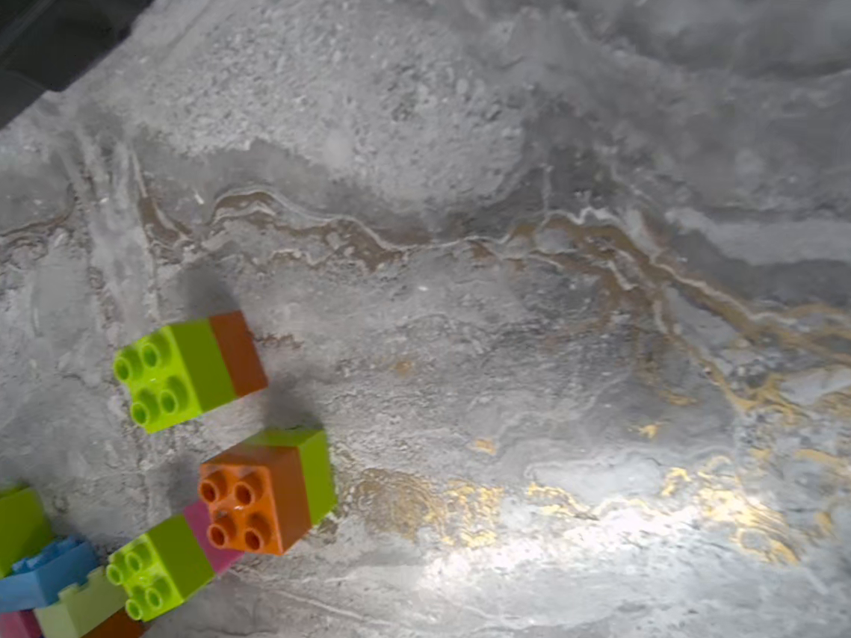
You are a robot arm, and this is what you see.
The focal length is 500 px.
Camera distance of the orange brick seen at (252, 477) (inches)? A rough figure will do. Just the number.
7

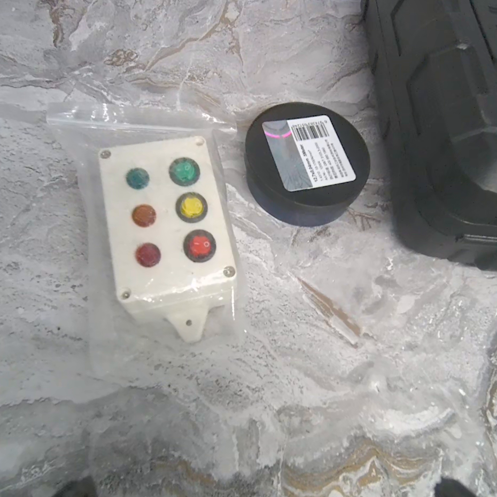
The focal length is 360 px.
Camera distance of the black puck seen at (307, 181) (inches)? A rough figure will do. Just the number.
9

